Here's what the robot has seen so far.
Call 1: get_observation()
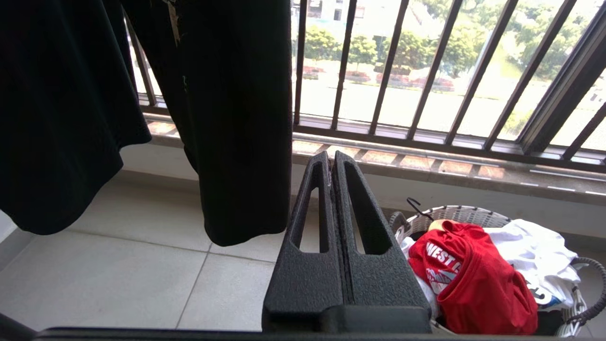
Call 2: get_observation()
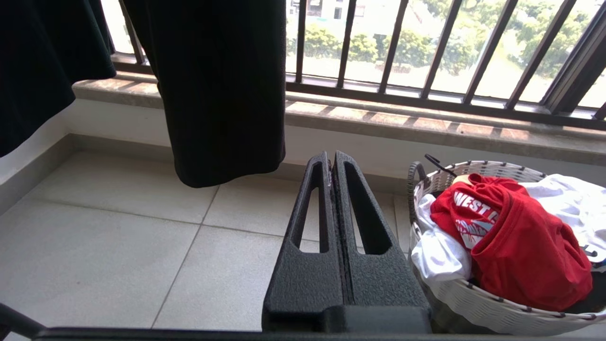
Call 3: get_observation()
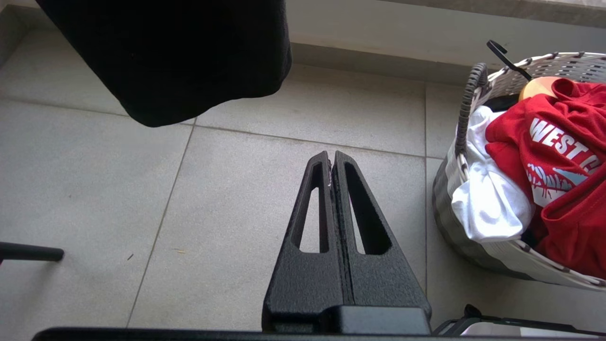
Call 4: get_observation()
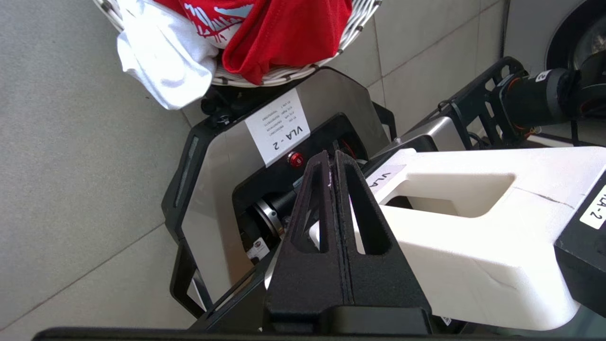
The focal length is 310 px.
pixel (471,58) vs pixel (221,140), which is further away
pixel (471,58)
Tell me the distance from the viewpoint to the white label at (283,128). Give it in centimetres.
about 49.8 cm
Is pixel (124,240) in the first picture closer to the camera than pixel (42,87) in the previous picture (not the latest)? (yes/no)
no
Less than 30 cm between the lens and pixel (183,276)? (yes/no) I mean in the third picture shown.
no
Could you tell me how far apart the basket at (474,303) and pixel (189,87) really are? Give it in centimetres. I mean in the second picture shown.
about 52.3 cm
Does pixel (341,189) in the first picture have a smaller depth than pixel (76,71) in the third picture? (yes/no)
yes
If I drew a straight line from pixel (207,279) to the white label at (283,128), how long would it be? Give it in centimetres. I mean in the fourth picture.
about 28.8 cm
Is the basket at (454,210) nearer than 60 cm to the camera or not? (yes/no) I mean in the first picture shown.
no
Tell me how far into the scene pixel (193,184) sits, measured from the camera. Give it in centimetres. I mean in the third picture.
about 72.2 cm
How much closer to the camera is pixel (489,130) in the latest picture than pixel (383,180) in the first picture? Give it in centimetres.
49.9 cm
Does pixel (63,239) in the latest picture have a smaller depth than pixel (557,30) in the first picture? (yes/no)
yes
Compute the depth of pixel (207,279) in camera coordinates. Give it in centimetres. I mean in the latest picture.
about 52.4 cm
